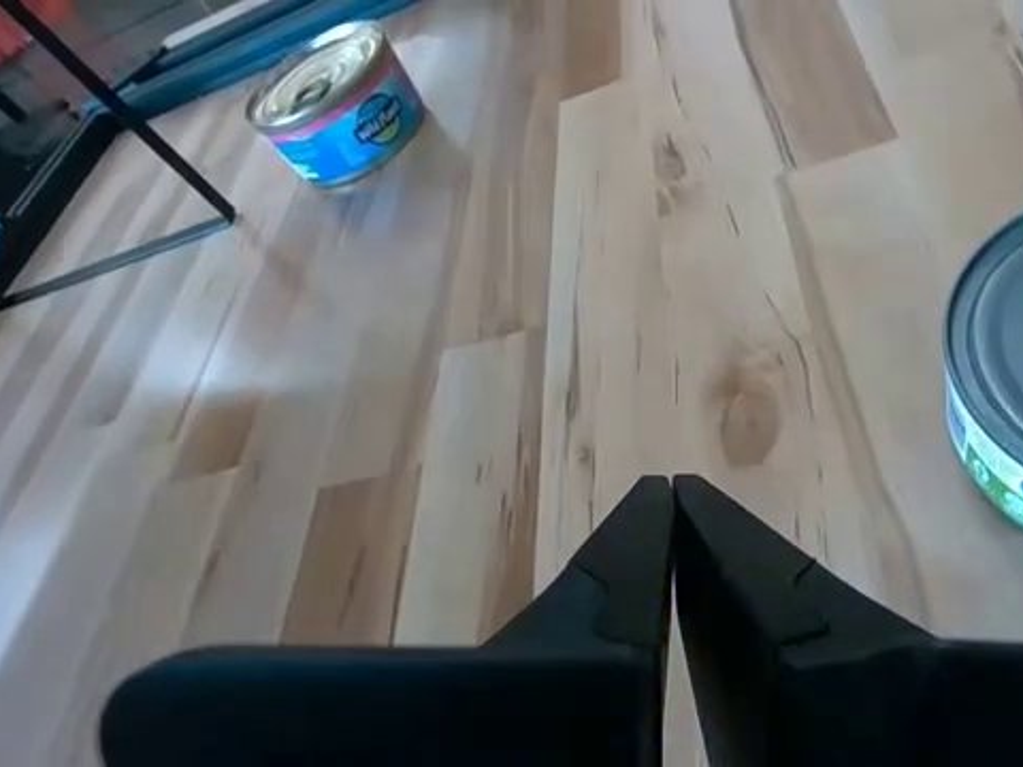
Question: Depth of the silver-lidded tin at (x=337, y=109) from the viewer? Tell me briefly.
Answer: The silver-lidded tin at (x=337, y=109) is at a depth of 339 millimetres.

Question: How wide does the silver-lidded tin at (x=337, y=109) measure? Tell me briefly.
Answer: The real-world width of the silver-lidded tin at (x=337, y=109) is close to 76 millimetres.

